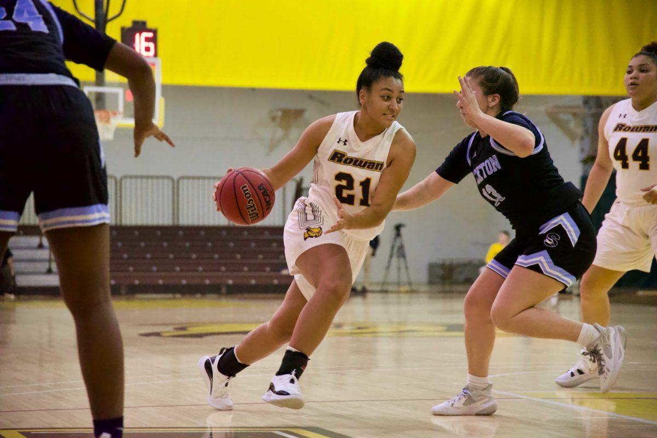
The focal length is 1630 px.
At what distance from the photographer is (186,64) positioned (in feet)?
72.9

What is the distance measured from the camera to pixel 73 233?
5.02 m

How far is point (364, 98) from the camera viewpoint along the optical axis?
8115 millimetres

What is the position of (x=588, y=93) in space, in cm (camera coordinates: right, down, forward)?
(384, -186, 2412)

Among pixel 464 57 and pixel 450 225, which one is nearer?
pixel 464 57

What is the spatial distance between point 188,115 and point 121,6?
1396 centimetres

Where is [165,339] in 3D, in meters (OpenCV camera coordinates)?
(-1.55, 1.15, 15.60)

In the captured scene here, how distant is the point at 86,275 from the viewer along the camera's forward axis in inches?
200

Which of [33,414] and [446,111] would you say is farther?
[446,111]

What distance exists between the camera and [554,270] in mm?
8285

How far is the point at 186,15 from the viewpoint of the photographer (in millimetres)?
21910

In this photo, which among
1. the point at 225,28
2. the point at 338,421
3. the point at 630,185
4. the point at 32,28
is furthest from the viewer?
the point at 225,28

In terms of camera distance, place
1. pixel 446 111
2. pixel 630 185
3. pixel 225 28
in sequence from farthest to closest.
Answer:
pixel 446 111
pixel 225 28
pixel 630 185

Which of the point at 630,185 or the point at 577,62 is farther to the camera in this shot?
the point at 577,62

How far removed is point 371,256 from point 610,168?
2451 centimetres

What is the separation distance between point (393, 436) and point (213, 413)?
1.29 metres

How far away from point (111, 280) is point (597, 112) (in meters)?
10.8

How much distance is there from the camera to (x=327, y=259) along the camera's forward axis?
7.79m

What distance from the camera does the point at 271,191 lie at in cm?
822

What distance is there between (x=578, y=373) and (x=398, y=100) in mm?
2782

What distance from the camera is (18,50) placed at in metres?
4.97

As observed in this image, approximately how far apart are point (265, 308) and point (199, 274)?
7316 mm

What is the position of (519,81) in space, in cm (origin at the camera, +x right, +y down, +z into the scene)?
(277, -199, 2371)
